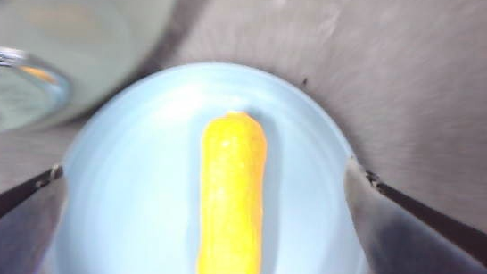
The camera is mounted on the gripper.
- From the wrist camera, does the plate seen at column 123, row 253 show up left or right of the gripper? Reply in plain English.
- Relative to the gripper, the plate seen at column 123, row 253 is on the left.
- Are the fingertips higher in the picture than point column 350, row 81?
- No.
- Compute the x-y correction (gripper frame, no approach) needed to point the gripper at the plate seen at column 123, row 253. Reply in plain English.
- The alignment correction needed for the plate seen at column 123, row 253 in the gripper's frame is 5.6 cm left and 11.9 cm down.
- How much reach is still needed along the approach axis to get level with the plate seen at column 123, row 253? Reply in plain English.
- The remaining forward travel before the fingers are even with the plate seen at column 123, row 253 is 9.7 cm.
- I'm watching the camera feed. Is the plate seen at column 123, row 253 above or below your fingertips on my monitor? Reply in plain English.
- The plate seen at column 123, row 253 appears below the fingertips in the picture.
